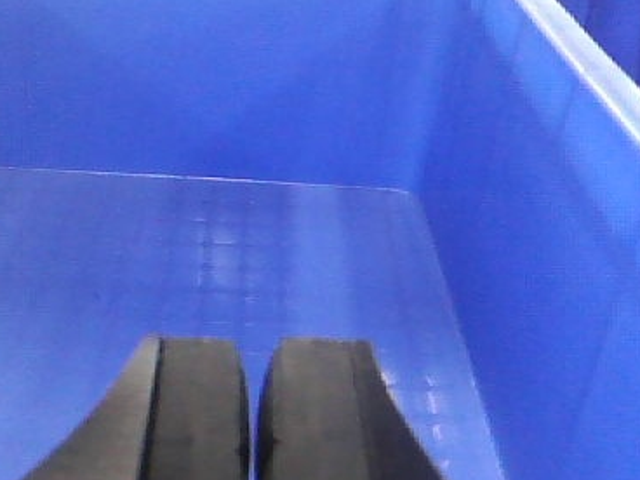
> Give me the range from the camera to the point at (113, 44). (in mm) A rough figure will do. Answer in a sentence.
The camera depth at the point at (113, 44) is 476 mm.
> Give me the range from the camera to the point at (515, 268). (in mm) A rough figure will do. Answer in a sentence.
The camera depth at the point at (515, 268) is 351 mm.
> Give me the range from the camera to the point at (517, 166). (in mm) A rough figure will do. Answer in a sentence.
The camera depth at the point at (517, 166) is 353 mm.
